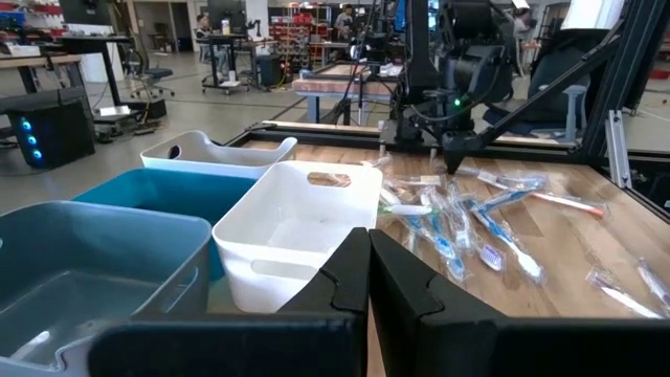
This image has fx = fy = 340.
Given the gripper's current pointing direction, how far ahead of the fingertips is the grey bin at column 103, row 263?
Still 20.5 centimetres.
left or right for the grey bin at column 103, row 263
Hmm, left.
